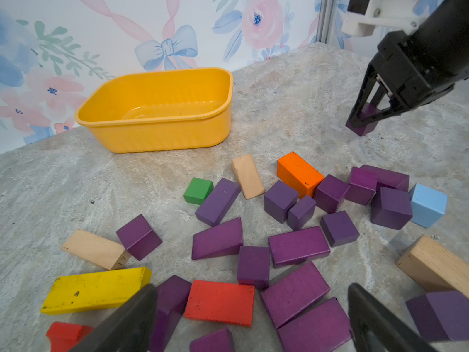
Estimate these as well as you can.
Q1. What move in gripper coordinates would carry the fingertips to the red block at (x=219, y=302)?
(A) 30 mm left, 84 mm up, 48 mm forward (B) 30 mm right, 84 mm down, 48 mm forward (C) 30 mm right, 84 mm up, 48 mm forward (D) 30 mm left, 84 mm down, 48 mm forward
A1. (D) 30 mm left, 84 mm down, 48 mm forward

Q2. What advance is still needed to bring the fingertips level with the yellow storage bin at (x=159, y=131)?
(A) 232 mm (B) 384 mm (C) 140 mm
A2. (A) 232 mm

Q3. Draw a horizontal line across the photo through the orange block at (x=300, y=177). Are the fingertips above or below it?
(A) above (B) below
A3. (B) below

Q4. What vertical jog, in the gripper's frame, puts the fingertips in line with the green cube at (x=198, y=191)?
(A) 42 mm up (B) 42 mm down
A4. (B) 42 mm down

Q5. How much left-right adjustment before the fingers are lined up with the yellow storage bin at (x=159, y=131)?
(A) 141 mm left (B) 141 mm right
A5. (A) 141 mm left

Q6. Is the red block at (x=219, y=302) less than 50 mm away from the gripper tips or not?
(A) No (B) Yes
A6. (A) No

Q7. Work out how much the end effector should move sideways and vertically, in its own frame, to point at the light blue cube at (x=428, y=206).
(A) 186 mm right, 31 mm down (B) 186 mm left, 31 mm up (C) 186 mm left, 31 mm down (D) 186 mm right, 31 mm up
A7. (A) 186 mm right, 31 mm down

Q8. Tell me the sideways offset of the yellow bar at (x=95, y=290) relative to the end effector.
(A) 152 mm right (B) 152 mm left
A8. (B) 152 mm left

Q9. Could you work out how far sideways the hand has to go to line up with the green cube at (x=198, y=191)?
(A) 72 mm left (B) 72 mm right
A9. (A) 72 mm left

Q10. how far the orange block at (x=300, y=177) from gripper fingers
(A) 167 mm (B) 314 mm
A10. (A) 167 mm

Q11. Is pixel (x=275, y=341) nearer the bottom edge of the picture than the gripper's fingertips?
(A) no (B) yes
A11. (B) yes

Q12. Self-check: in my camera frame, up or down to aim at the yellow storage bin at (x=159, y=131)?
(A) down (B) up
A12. (B) up

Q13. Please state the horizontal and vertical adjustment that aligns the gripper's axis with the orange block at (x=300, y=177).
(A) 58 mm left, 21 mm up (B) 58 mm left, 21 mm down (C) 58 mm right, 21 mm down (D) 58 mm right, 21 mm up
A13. (C) 58 mm right, 21 mm down

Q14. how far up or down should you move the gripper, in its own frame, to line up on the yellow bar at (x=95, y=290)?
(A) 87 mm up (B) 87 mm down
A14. (B) 87 mm down

